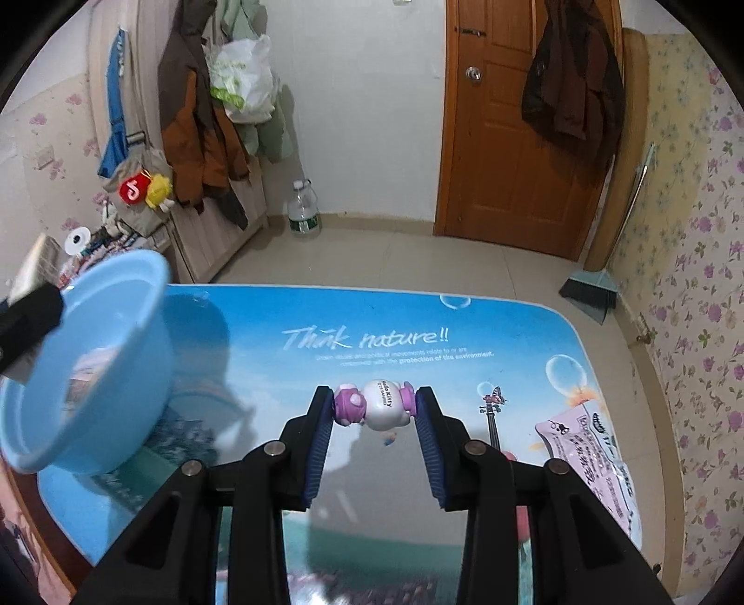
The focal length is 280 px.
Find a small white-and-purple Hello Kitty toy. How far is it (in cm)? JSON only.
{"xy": [383, 404], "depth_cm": 11.1}
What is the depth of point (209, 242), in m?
1.107
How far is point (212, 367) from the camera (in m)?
0.235
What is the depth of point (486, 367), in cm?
23.5
